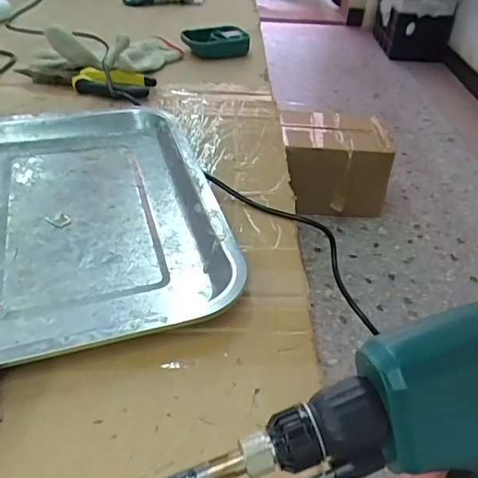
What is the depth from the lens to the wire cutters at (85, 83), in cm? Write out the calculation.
Opposite edges: (15, 72), (157, 83)
Real span parallel to the image plane ≈ 16.8 cm
Apparent span = √((157 − 15)² + (83 − 72)²) = 142 px
Focal length ≈ 500 px
Distance from the camera = focal length × real span / apparent span = 500 × 16.8 / 142 = 59.2 cm
